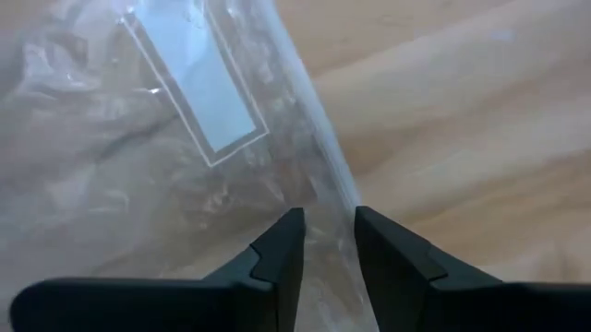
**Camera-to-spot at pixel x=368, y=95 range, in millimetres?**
104 mm, roughly.

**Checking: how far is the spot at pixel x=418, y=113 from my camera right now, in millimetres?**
Around 106 mm.

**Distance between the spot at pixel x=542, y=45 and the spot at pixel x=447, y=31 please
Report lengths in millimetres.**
About 35 mm.

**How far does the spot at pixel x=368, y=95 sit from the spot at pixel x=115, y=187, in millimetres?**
It comes to 95 mm.

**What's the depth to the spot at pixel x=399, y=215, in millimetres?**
Maybe 111 mm.

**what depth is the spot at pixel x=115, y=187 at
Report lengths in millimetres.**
105 mm.

